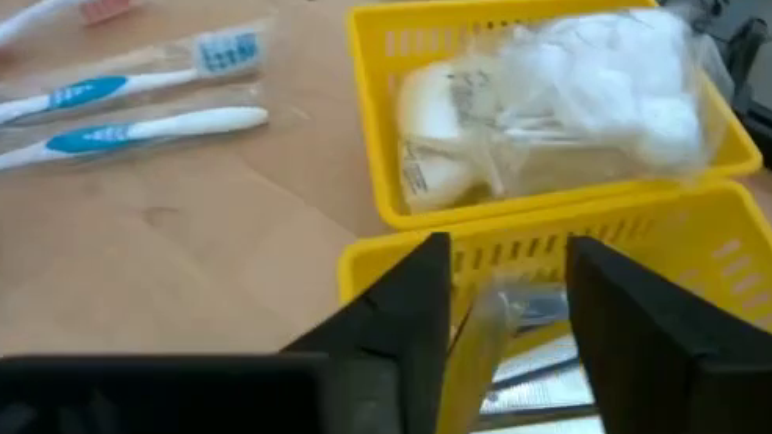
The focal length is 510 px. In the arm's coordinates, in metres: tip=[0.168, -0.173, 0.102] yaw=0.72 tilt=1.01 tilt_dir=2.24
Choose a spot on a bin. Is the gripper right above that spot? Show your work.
Bin: pixel (423, 38)
Where the gripper would land: (467, 367)
Offset right in the picture ≈ -0.022 m
Offset up in the picture ≈ 0.140 m
Picture right, in the arm's axes = (cos(yaw), sin(yaw)) = (cos(0.72), sin(0.72)) = (0.752, 0.659)
Picture up, in the arm's axes = (-sin(yaw), cos(yaw)) = (-0.659, 0.752)
Move = offset right × picture right + offset up × picture up = -0.022 × (0.752, 0.659) + 0.140 × (-0.659, 0.752) = (-0.109, 0.091) m
Goal = tip + move = (0.168, -0.173) + (-0.109, 0.091) = (0.059, -0.082) m
Length of the move = √((-0.109)² + 0.091²) = 0.142 m
Lined up (within 0.02 m)? 0.142 ≥ 0.02, so no
